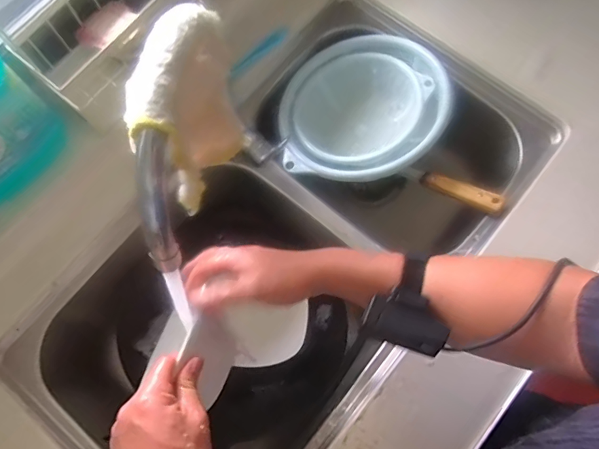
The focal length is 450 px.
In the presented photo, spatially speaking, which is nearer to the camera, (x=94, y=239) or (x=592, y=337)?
(x=592, y=337)

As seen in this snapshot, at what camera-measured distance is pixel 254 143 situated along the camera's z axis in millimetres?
592

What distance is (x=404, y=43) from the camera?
681 mm

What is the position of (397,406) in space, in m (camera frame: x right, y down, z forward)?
(0.114, 0.213, 0.522)

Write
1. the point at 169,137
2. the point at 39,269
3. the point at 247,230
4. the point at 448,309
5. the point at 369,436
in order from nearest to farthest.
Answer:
the point at 169,137 < the point at 448,309 < the point at 369,436 < the point at 39,269 < the point at 247,230

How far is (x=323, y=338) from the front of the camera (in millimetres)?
699

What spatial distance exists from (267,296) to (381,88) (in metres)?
0.43

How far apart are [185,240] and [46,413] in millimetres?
310

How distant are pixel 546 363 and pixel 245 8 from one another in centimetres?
56.6

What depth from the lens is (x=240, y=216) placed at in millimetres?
725

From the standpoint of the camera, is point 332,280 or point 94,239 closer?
point 332,280

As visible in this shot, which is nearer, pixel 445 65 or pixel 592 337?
pixel 592 337

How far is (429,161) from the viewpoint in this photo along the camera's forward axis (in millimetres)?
797

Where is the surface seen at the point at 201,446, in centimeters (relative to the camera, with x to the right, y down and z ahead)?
(-8.1, 18.6, 37.1)

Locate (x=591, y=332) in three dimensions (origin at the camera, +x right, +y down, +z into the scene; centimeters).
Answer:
(21.0, 7.8, 32.6)

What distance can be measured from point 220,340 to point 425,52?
0.49 meters

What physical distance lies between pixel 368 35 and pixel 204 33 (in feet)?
1.31

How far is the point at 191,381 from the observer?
0.41 meters

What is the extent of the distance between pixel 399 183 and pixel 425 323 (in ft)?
1.38

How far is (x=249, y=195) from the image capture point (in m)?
0.71

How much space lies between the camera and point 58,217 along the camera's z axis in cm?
58.3

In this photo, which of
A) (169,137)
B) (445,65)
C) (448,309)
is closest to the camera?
(169,137)

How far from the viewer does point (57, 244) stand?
1.939 feet
